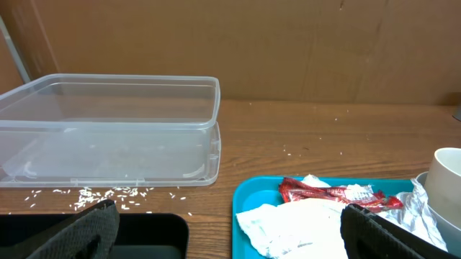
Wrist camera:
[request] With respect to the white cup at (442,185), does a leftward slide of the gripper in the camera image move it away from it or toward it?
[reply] Away from it
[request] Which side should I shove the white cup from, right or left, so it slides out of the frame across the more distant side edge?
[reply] Right
